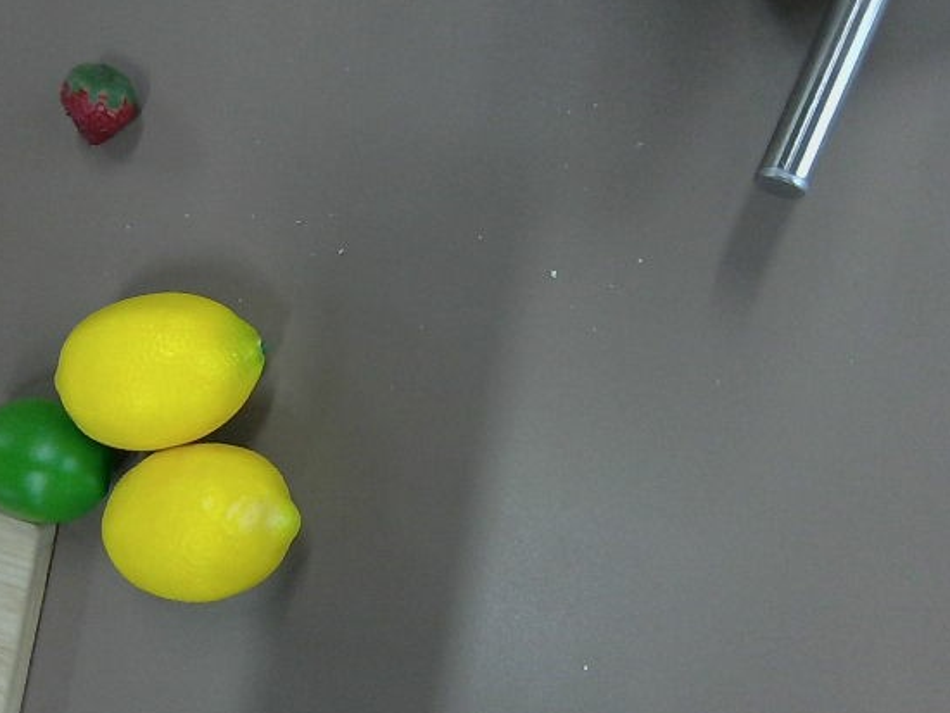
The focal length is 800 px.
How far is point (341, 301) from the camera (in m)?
0.368
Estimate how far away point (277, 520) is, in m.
0.330
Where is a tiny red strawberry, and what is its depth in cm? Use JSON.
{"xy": [99, 102], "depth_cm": 35.6}
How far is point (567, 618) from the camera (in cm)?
35.5
